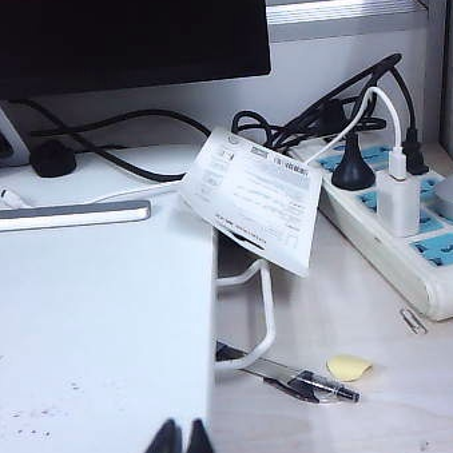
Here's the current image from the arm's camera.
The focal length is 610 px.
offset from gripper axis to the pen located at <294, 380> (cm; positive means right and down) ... +4, +21
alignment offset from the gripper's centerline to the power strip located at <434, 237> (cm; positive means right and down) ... +14, +17
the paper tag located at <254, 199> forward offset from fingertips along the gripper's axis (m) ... 0.34
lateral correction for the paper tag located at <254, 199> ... right
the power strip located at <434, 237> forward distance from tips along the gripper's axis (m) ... 0.30
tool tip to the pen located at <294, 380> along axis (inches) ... 8
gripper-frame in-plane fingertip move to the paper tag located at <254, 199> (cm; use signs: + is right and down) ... +1, +17
